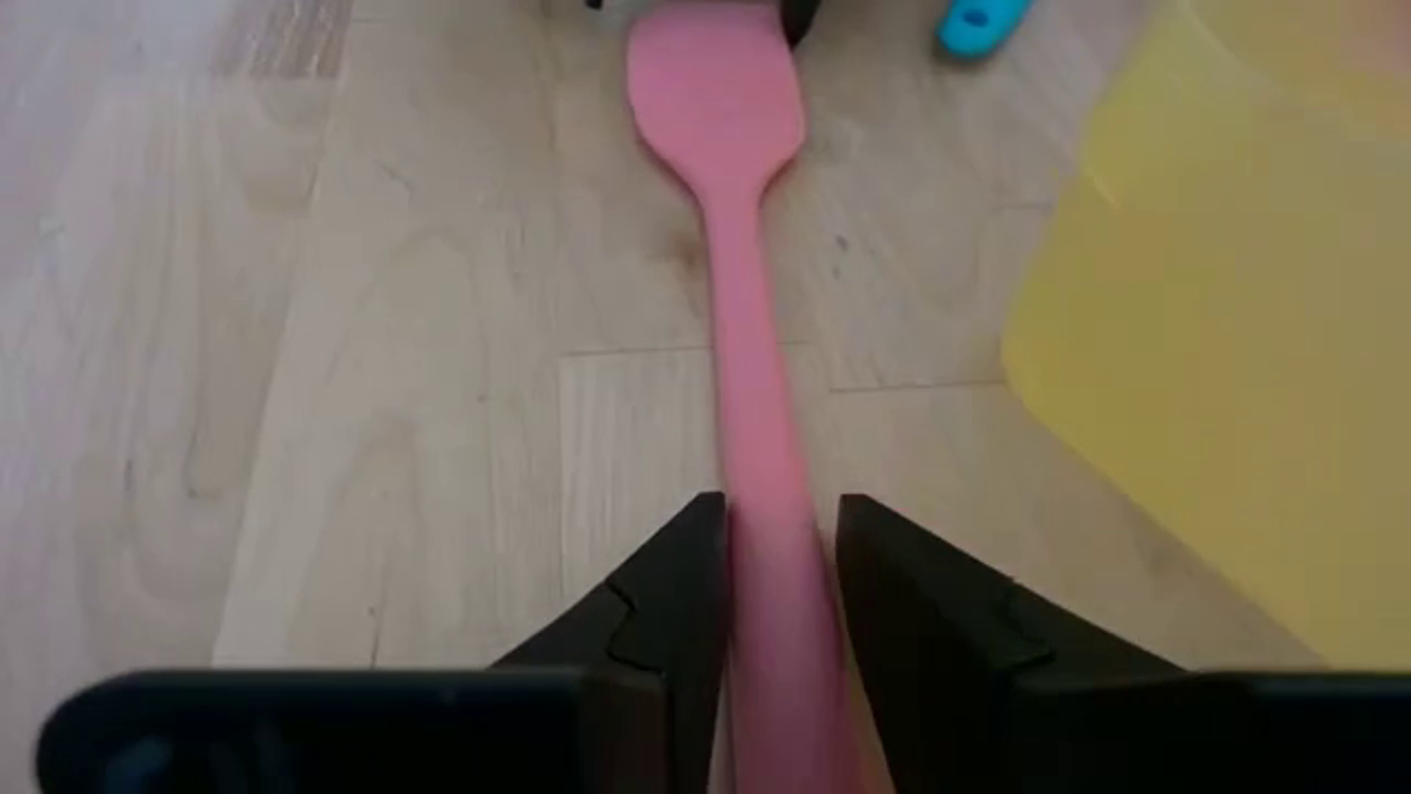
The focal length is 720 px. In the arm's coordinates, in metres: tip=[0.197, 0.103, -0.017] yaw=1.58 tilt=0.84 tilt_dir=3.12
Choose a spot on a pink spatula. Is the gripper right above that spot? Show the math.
Pink spatula: pixel (713, 80)
Where the gripper would land: (777, 523)
Gap right in the image ≈ -0.010 m
Gap up in the image ≈ 0.103 m
Image right, in the arm's axes = (cos(yaw), sin(yaw)) = (cos(1.58), sin(1.58)) = (-0.009, 1.000)
Image up, in the arm's axes = (-sin(yaw), cos(yaw)) = (-1.000, -0.009)
Move = gap right × image right + gap up × image up = -0.010 × (-0.009, 1.000) + 0.103 × (-1.000, -0.009) = (-0.103, -0.011) m
Target = tip + move = (0.197, 0.103) + (-0.103, -0.011) = (0.094, 0.092) m
Length of the move = √((-0.103)² + (-0.011)²) = 0.104 m
Lined up (within 0.02 m)? 0.104 ≥ 0.02, so no
